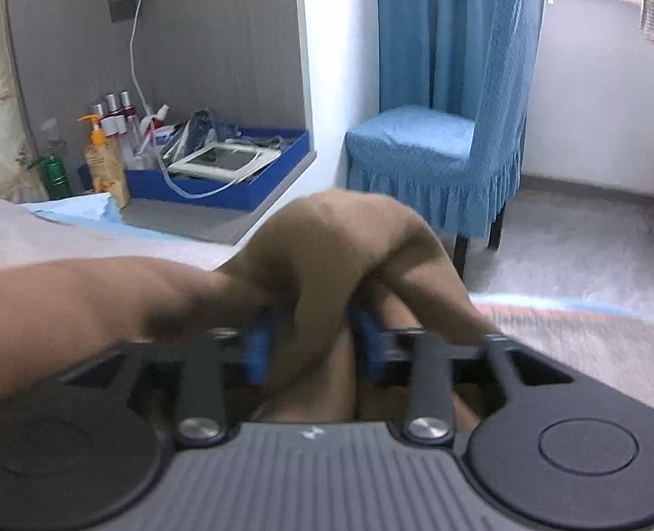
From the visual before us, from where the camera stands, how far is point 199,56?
0.892 meters

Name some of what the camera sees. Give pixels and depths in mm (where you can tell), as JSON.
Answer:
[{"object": "blue tray", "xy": [227, 195], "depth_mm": 715}, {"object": "blue-covered chair", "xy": [457, 127]}]

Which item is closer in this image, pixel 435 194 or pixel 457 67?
pixel 435 194

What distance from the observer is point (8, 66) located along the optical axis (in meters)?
0.530

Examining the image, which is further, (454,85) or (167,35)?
(454,85)

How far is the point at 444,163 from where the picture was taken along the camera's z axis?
981mm

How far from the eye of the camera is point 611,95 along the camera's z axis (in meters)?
1.303

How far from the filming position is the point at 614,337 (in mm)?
222

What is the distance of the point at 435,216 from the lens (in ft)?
3.501

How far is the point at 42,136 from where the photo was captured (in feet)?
2.273

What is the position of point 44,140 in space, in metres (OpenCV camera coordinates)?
(-0.652, -0.275, 0.700)

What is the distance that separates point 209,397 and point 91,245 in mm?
324

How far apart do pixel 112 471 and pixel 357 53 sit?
1.378 metres

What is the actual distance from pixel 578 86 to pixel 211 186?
62.92 inches

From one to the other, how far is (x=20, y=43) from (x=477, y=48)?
147.3cm

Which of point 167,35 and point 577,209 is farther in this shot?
point 577,209

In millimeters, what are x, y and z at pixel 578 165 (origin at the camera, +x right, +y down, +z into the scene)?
(1191, -441, 1539)

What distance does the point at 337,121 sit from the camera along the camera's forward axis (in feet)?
3.619
